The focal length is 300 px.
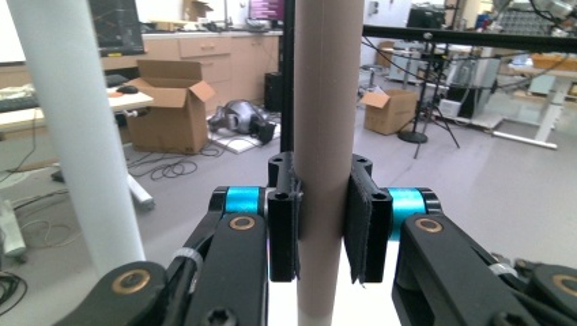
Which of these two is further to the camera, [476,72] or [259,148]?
[476,72]

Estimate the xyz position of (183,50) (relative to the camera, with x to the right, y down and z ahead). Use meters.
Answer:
(-0.947, -1.009, 2.639)

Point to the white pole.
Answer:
(75,128)

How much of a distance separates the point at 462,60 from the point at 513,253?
2.76 m

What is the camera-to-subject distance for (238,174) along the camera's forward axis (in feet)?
6.94

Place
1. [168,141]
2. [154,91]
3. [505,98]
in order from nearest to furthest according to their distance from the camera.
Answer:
[154,91] → [168,141] → [505,98]

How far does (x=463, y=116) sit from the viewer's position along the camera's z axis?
3.52m

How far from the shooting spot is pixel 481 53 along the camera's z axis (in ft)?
11.34

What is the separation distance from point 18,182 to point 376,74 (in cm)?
427.6

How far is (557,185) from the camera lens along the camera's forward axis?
7.104 feet

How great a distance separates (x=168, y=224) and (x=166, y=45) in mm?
1683

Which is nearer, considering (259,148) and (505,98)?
(259,148)

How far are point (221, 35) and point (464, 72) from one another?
9.247ft

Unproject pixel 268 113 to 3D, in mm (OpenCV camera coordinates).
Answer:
(-226, -567, 3365)

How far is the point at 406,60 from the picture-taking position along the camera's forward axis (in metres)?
3.75

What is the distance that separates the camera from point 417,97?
3112 mm

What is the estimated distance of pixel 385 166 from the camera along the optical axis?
92.45 inches

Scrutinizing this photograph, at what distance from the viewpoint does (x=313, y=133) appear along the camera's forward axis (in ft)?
0.27
